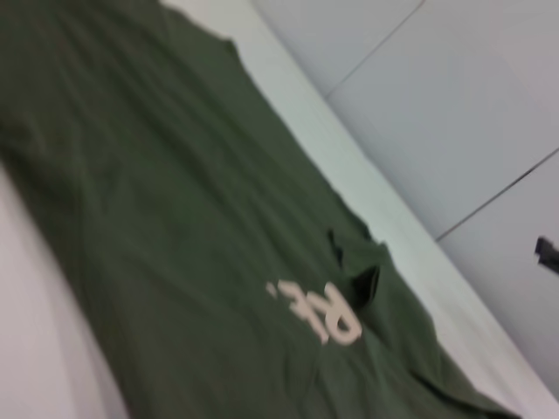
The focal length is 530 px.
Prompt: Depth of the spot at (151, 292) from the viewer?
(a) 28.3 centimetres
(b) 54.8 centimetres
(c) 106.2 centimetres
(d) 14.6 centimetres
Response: (a)

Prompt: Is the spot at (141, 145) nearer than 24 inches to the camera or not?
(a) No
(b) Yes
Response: (b)

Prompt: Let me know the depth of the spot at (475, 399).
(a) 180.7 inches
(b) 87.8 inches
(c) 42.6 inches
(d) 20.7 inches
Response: (d)

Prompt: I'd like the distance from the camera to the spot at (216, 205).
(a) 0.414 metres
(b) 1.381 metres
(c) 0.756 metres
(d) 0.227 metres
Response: (a)

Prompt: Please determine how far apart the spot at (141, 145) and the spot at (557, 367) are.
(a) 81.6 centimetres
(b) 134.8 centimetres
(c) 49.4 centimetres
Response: (a)

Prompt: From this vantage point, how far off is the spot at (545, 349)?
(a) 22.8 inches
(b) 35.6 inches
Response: (b)

